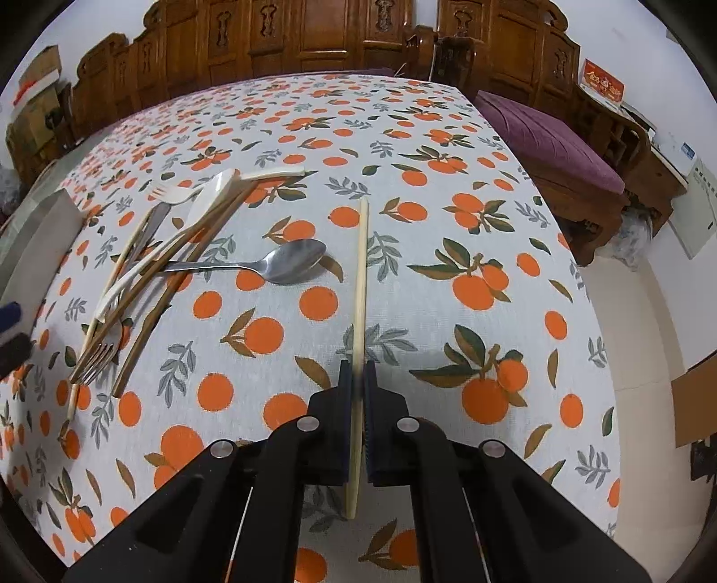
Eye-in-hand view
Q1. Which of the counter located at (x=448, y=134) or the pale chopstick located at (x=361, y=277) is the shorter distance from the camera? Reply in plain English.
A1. Between the counter located at (x=448, y=134) and the pale chopstick located at (x=361, y=277), the lens is nearest to the pale chopstick.

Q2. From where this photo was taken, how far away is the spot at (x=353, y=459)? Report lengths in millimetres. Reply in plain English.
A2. Along the camera's viewing axis, the spot at (x=353, y=459) is 109 millimetres out.

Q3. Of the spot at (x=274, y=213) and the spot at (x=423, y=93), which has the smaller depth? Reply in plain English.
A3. The spot at (x=274, y=213) and the spot at (x=423, y=93) differ in depth, and the closer of them is the spot at (x=274, y=213).

